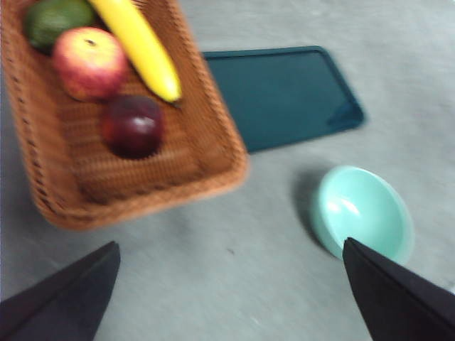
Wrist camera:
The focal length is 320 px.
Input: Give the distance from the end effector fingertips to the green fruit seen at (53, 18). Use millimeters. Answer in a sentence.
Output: From the fingertips, the distance to the green fruit seen at (53, 18) comes to 336mm.
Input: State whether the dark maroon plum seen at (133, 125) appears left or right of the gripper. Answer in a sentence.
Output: In the photo, the dark maroon plum seen at (133, 125) is found to the left of the gripper.
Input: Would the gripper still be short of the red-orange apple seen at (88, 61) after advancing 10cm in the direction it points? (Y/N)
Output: Y.
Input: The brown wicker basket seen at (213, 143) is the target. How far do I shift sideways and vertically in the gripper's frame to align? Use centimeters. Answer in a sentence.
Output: In the end effector's frame, pointing the fingers straight at the brown wicker basket seen at (213, 143) calls for a shift of 2.3cm to the left and 2.6cm down.
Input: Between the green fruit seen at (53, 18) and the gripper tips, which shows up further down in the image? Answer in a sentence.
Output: In the image, the gripper tips appear further down.
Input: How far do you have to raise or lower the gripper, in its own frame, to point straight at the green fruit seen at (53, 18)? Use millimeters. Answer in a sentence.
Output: The up/down move of the end effector in its own frame that lines it up with the green fruit seen at (53, 18) is 102mm up.
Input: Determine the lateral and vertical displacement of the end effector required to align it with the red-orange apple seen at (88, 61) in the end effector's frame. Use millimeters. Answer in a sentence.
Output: The sideways and vertical offset from the gripper's axis to the red-orange apple seen at (88, 61) is 138mm to the left and 61mm up.
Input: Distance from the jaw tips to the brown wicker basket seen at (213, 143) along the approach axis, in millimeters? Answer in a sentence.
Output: Depth-wise, along the approach, the brown wicker basket seen at (213, 143) lies in front of the fingers by 245mm.
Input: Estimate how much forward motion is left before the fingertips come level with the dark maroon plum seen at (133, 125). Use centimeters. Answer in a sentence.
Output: The gripper's remaining advance to be level with the dark maroon plum seen at (133, 125) is 19.8cm.
